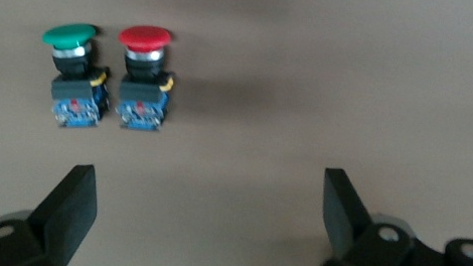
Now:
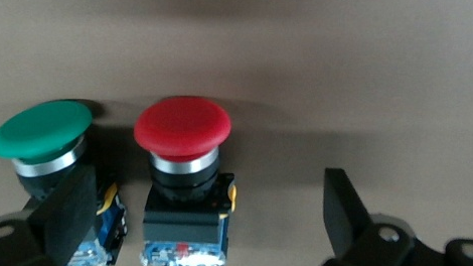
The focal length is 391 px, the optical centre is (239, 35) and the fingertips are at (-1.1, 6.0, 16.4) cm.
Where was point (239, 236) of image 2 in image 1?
[175, 113]
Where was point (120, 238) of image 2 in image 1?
[104, 109]
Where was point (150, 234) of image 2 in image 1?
[122, 95]
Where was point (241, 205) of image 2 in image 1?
[177, 93]
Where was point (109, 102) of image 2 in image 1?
[105, 26]
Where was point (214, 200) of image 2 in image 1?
[159, 80]
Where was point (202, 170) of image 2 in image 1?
[153, 61]
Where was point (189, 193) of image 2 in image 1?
[145, 73]
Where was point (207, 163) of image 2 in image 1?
[156, 57]
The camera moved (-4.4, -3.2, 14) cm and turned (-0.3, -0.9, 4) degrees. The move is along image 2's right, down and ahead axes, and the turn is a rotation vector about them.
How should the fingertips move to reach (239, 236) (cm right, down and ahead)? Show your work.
In image 1: (175, 113)
Lens distortion: small
Corrected for the turn = (175, 113) rotated by (0.3, 0.9, -4) degrees = (187, 115)
Shift in y = 115 - 236 = -121 px
Pixels from centre = 115 - 35 = 80 px
Depth = (focal length * move down - pixels from centre * move ahead) / shift = (391 * (-3.2) - 80 * 14) / (-121) = (-1251.2 - 1120) / (-121) = -2371.2 / (-121) = 19.6 cm
Right of the camera = (x - centre x) * depth / focal length = (239 - 239) * 19.6 / 391 = 0.0 cm
Down from the camera = (y - centre y) * depth / focal length = (236 - 35) * 19.6 / 391 = 10.1 cm
Offset = (right, down, depth) - fingertips = (0.0, 10.1, 19.6) - (-1.1, 6.0, 16.4) = (1.1, 4.1, 3.2) cm
Is that point where the fingertips would close? no
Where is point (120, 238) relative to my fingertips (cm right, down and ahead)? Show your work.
In image 1: (104, 109)
Lens distortion: small
Corrected for the turn = (104, 109) rotated by (0.3, 0.9, -4) degrees = (116, 115)
Shift in y = 115 - 238 = -123 px
Pixels from centre = 115 - 35 = 80 px
Depth = (focal length * move down - pixels from centre * move ahead) / shift = (391 * (-3.2) - 80 * 14) / (-123) = (-1251.2 - 1120) / (-123) = -2371.2 / (-123) = 19.3 cm
Right of the camera = (x - centre x) * depth / focal length = (120 - 239) * 19.3 / 391 = -5.9 cm
Down from the camera = (y - centre y) * depth / focal length = (238 - 35) * 19.3 / 391 = 10.0 cm
Offset = (right, down, depth) - fingertips = (-5.9, 10.0, 19.3) - (-1.1, 6.0, 16.4) = (-4.8, 4.0, 2.9) cm
Is that point where the fingertips would close? no
